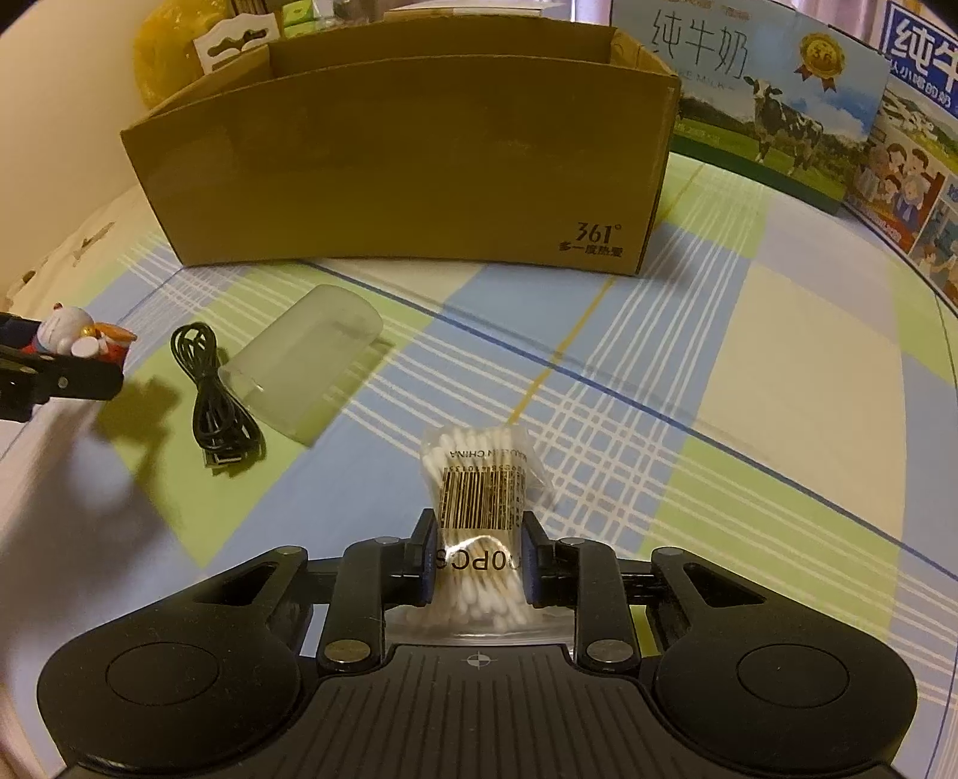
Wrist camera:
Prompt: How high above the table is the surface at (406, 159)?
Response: around 7.0cm

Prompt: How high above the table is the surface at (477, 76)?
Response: around 11.4cm

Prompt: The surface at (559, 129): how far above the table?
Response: around 8.9cm

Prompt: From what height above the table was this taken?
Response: around 16.4cm

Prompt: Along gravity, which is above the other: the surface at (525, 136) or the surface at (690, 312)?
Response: the surface at (525, 136)

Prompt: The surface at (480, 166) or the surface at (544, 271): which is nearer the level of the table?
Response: the surface at (544, 271)

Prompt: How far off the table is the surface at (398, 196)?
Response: around 4.6cm

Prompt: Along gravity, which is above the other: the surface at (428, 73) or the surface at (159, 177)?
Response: the surface at (428, 73)

